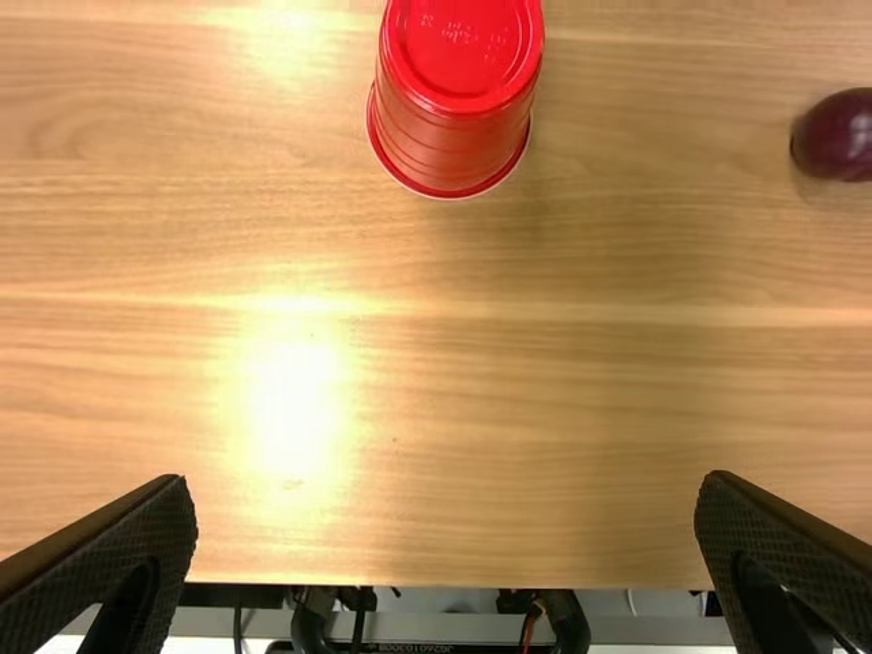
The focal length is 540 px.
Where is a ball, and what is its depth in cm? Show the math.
Location: (834, 134)
Endpoints: (830, 96), (830, 180)
Size in pixels = 180 - 96 = 84 px
Physical size ≈ 4.6 cm
Distance from the camera = focal length * physical size / size in pixels = 540 * 4.6 / 84 = 29.6 cm
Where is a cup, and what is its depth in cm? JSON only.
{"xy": [457, 89], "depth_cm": 20.5}
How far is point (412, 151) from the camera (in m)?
0.26
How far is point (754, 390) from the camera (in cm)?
33.6
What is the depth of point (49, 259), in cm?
31.1
